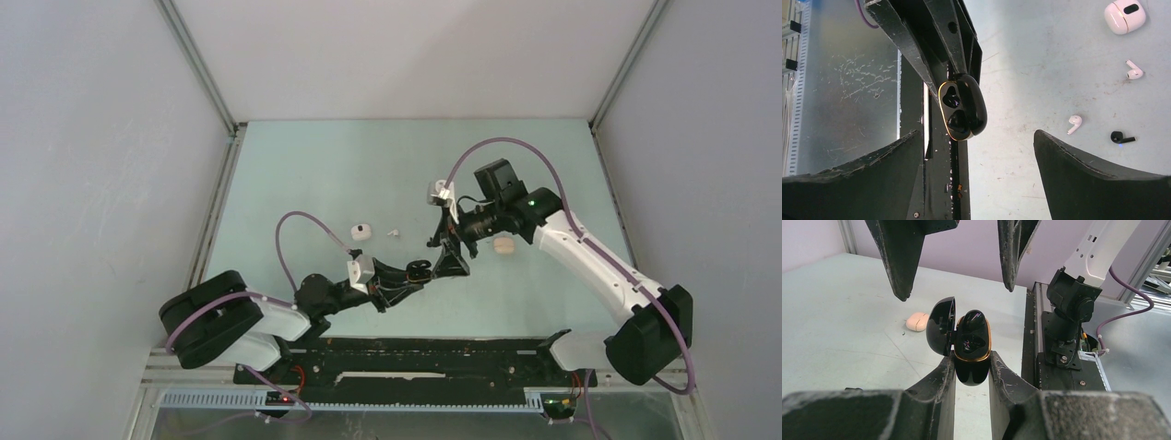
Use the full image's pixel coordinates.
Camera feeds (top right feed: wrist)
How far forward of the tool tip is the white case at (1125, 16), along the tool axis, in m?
0.208 m
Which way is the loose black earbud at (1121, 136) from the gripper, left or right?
right
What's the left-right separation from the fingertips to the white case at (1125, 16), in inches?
right 8.5 in
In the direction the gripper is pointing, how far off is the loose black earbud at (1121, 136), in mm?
68 mm
